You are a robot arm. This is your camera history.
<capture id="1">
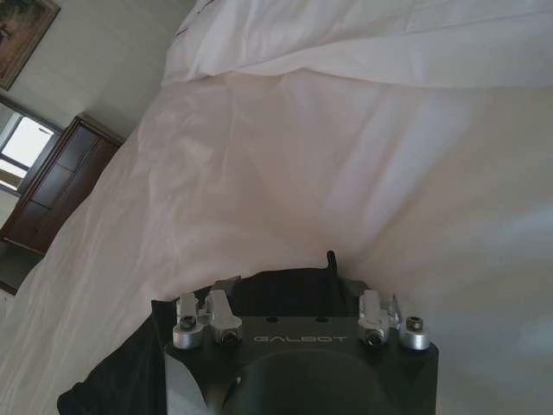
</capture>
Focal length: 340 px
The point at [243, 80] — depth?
537 millimetres.
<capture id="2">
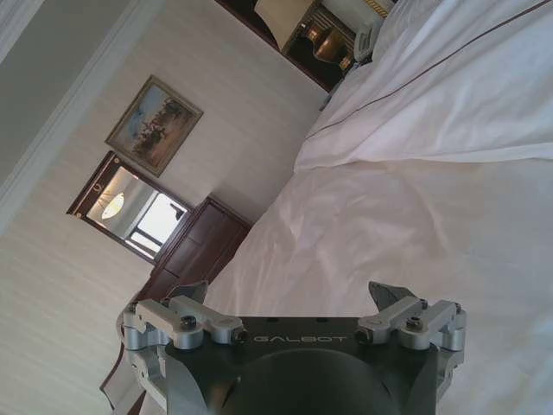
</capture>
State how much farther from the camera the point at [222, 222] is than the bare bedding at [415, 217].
2529 millimetres.
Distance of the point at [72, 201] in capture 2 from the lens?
3246 millimetres.
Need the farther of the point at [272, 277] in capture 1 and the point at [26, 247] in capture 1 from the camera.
The point at [26, 247] in capture 1.
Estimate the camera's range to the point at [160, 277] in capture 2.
2989 millimetres.
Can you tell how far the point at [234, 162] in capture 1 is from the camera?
357 millimetres.
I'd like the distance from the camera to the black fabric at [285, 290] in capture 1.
203 millimetres.
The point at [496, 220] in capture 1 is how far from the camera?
135 millimetres.
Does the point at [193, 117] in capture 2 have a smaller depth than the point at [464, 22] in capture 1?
No.
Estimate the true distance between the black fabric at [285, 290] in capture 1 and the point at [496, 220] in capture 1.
116 millimetres.
